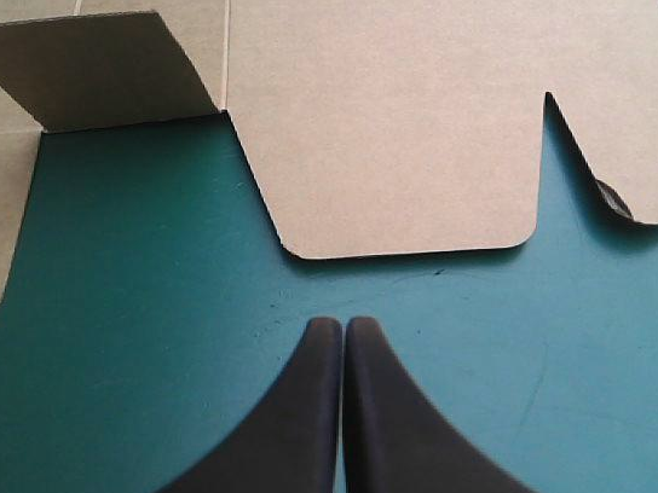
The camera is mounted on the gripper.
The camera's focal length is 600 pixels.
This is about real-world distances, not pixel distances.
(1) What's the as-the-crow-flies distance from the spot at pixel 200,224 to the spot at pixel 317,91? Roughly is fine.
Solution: 105 mm
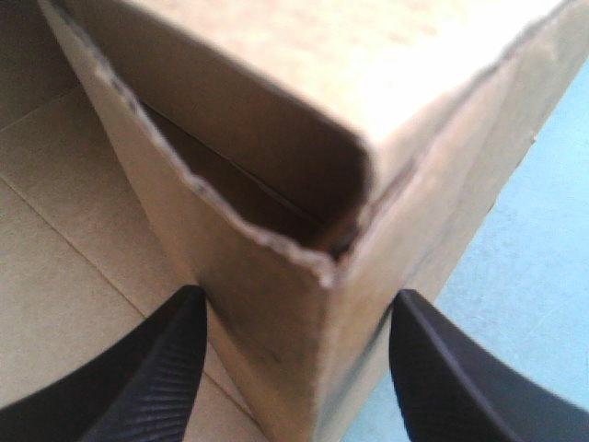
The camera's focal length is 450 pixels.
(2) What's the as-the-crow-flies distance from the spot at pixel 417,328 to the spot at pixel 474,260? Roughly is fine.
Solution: 166 mm
